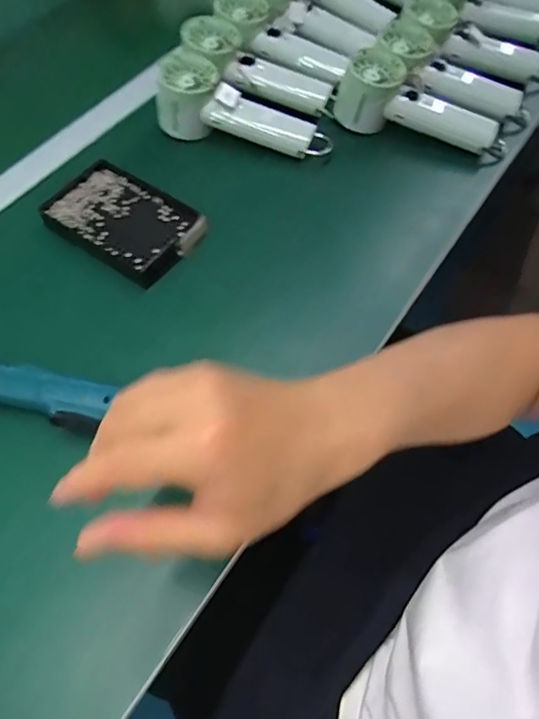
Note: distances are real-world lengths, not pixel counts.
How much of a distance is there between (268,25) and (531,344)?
1.628ft

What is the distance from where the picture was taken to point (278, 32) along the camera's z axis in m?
0.588

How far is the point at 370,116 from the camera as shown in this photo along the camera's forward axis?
1.770 ft

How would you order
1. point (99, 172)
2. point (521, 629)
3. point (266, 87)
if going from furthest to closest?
point (266, 87) > point (99, 172) > point (521, 629)

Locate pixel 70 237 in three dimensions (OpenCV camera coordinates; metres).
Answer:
(-0.196, -0.120, 0.481)

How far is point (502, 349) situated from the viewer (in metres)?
0.368

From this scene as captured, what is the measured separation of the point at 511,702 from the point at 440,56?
60.5 cm

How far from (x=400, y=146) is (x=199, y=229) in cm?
25.3

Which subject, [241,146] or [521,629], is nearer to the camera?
[521,629]

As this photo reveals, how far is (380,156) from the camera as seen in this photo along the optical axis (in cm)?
54.0

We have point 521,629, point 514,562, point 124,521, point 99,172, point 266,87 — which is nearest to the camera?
point 124,521

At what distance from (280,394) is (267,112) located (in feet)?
1.249

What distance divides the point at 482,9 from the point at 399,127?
22.4 cm

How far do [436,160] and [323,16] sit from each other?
0.885 ft

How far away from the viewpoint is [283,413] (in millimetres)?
256

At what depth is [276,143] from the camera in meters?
0.530

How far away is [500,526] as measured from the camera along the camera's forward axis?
0.373 metres

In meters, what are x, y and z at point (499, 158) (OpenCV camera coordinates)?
(0.252, -0.221, 0.538)

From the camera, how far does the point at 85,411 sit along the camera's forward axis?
0.359 meters

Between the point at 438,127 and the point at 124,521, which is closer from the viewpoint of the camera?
the point at 124,521

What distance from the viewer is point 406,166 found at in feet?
1.759

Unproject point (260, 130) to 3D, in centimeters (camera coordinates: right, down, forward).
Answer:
(-1.0, -24.5, 52.4)

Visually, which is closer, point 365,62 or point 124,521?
point 124,521
